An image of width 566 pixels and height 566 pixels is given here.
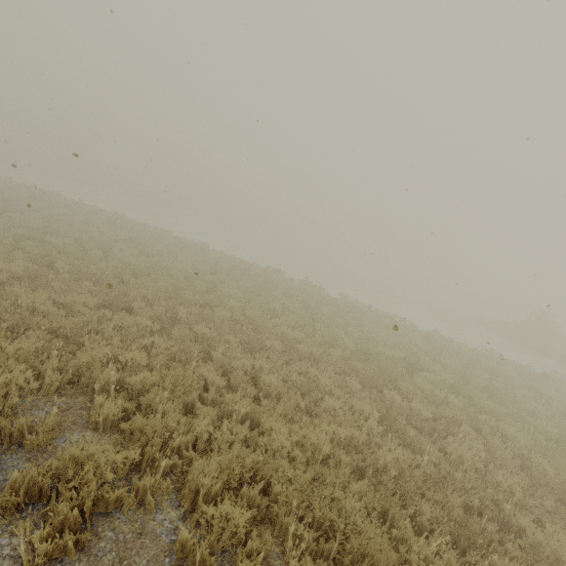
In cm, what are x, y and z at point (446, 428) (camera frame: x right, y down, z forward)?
(385, 344, 736)

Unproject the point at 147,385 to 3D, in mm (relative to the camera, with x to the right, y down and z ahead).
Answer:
(-2366, 1807, 5442)

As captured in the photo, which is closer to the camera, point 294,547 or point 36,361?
point 294,547

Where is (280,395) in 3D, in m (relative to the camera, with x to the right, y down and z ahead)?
(-0.05, 2.35, 6.48)

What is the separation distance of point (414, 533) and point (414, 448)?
7.01 feet

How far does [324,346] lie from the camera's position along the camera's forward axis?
10111mm

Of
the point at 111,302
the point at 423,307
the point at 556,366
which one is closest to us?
the point at 111,302

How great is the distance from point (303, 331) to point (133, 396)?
6.27 meters

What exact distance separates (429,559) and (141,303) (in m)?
8.71

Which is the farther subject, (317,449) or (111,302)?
(111,302)

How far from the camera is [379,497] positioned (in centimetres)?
455

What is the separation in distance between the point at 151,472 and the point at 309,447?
2365 millimetres

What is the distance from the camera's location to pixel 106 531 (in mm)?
3269

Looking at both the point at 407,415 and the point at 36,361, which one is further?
the point at 407,415

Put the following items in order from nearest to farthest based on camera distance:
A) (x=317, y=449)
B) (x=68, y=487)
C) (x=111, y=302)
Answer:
(x=68, y=487) < (x=317, y=449) < (x=111, y=302)

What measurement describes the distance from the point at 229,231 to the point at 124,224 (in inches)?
1220

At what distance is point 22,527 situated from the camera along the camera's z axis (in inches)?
121

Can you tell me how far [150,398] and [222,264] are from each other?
46.2ft

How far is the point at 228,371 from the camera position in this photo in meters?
6.76

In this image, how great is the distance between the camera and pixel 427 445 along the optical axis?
5691 mm

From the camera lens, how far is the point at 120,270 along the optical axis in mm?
10821

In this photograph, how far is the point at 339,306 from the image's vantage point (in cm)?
1481
